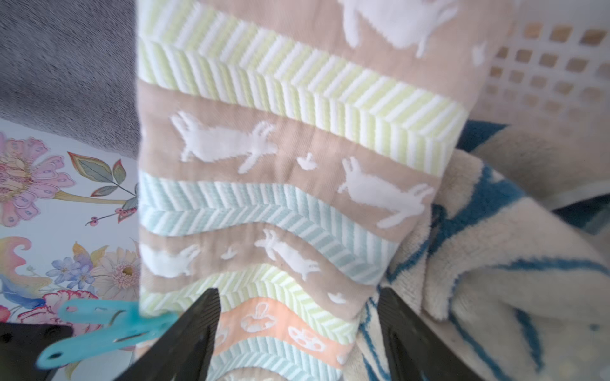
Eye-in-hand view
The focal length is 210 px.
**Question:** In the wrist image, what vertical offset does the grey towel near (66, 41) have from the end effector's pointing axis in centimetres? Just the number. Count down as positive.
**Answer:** -11.8

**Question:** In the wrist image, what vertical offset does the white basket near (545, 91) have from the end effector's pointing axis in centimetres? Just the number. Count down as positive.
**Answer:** -7.7

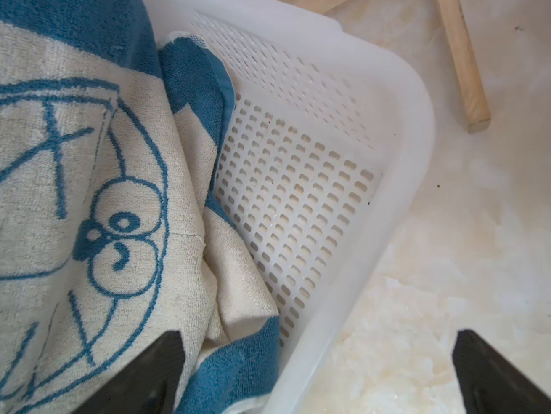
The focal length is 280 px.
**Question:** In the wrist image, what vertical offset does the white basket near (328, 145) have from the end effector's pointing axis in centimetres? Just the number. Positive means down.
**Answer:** -1.3

